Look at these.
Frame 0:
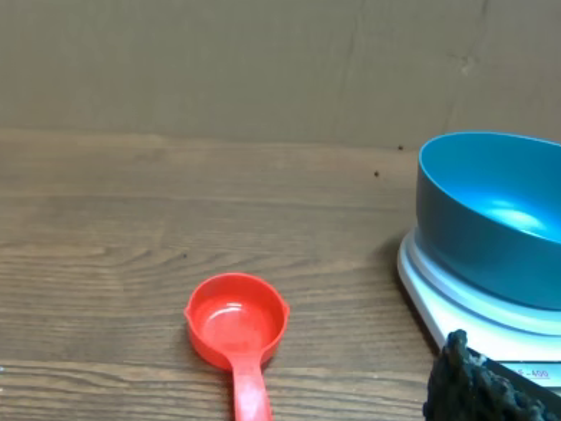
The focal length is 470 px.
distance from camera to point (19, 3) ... 48.8 centimetres.
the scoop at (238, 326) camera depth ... 31.6 centimetres.
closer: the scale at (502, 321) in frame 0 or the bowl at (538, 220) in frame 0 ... The scale.
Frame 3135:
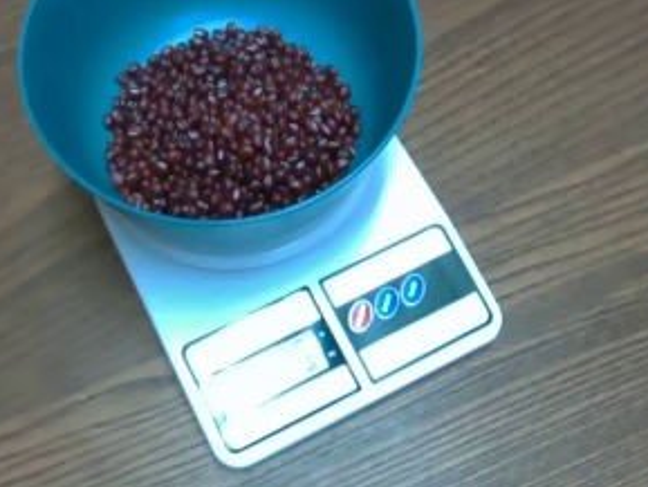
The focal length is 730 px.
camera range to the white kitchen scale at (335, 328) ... 34.6 centimetres.
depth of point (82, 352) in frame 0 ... 28.9 centimetres.
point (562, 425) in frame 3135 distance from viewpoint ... 35.0 centimetres.
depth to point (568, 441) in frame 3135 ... 34.8 centimetres.
